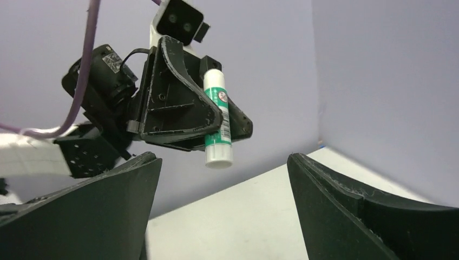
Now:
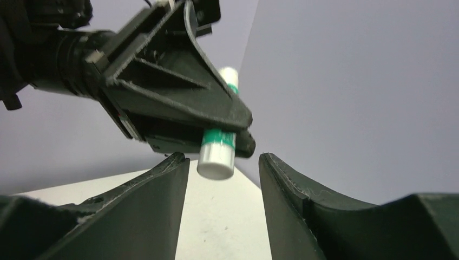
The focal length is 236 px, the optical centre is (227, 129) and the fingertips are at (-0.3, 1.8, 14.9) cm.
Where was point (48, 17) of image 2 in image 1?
[116, 97]
